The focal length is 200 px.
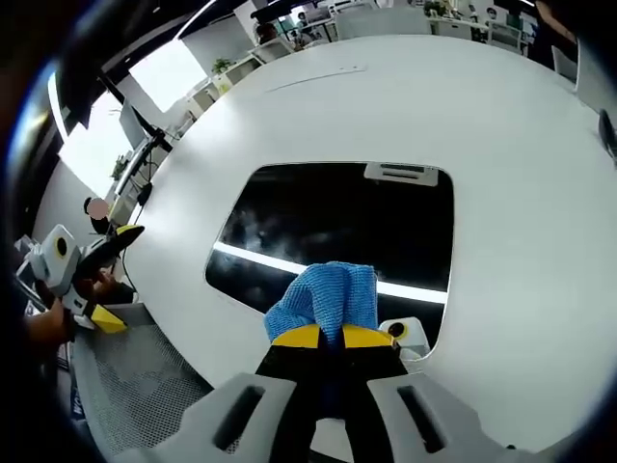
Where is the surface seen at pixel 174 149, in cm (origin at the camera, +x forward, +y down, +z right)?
(57.9, -32.8, -56.0)

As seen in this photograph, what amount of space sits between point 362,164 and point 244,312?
0.599ft

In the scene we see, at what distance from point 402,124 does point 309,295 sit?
0.225m

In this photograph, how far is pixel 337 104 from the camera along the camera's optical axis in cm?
28.0

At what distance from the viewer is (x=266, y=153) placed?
0.895 feet

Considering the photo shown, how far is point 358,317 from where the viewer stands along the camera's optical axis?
106 mm

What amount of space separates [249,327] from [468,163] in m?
0.263

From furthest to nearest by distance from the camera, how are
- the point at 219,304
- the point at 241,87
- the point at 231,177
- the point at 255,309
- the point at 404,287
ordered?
the point at 241,87 → the point at 231,177 → the point at 219,304 → the point at 255,309 → the point at 404,287

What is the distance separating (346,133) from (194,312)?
0.285 meters

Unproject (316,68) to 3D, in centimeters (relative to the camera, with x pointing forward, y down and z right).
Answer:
(43.5, -47.5, -1.2)

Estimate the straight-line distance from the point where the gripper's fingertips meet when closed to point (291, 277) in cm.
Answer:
5.4

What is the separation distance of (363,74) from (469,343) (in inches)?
18.62

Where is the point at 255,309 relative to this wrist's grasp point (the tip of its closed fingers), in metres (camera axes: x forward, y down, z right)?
(0.032, 0.008, -0.067)

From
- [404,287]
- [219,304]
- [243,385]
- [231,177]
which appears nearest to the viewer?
[243,385]

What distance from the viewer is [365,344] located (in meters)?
0.085

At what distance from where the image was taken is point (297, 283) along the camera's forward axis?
4.43 inches

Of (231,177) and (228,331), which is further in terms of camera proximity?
(231,177)

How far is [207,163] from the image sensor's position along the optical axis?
347mm

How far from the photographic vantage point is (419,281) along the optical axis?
126 mm

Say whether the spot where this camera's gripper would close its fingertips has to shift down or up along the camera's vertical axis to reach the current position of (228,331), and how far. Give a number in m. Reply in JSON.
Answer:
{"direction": "down", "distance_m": 0.036}

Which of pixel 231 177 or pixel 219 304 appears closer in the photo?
pixel 219 304

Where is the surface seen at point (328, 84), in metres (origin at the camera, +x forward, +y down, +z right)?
(0.343, -0.320, 0.015)

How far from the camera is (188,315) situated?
18.9cm

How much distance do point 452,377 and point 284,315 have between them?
0.124m

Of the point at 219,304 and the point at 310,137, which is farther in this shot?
the point at 310,137

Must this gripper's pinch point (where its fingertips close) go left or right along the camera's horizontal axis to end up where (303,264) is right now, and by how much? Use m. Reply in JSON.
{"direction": "left", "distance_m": 0.026}

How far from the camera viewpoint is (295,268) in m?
0.165
